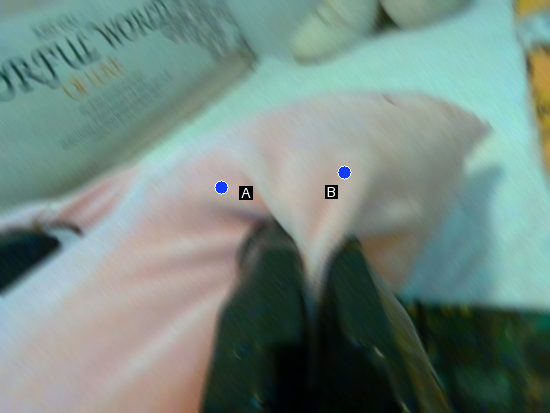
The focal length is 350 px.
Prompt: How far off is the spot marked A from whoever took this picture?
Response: 107 mm

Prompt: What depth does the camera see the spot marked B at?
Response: 92 mm

